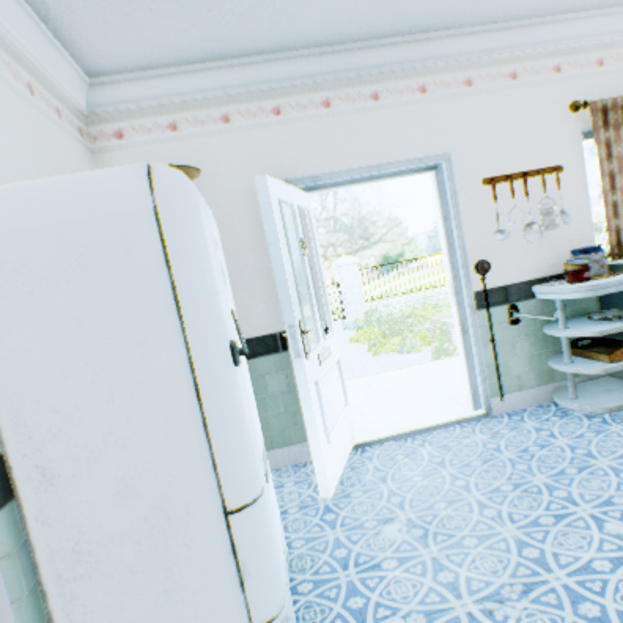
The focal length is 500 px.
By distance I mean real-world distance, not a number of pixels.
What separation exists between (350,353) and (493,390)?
8.13 metres

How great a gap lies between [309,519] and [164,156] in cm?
287

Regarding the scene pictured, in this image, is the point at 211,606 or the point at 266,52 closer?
the point at 211,606

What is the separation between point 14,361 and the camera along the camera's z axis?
177 centimetres

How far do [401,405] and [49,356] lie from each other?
396 centimetres

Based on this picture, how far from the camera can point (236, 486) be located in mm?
1894

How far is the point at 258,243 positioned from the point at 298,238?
1.89 feet

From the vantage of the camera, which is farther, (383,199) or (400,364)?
(383,199)

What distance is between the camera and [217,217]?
13.3 ft

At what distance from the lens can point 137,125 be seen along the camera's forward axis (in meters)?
3.95

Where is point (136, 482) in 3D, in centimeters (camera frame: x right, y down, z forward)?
(-63, 62, 183)

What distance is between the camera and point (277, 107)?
405cm

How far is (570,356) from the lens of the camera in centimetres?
400

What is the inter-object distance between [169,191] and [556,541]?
7.88ft

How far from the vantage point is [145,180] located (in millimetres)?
1810

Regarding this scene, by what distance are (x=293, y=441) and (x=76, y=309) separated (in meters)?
2.73

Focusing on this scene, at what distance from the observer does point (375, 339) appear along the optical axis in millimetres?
13613

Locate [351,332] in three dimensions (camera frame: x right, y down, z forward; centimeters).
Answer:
(133, 71, 1614)

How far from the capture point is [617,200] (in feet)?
14.1

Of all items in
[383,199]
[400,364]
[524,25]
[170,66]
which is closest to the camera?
[170,66]

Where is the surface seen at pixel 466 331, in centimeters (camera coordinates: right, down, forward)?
(137, 18, 435)

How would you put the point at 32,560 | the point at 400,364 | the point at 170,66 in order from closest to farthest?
the point at 32,560
the point at 170,66
the point at 400,364

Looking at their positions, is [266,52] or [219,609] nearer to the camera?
[219,609]
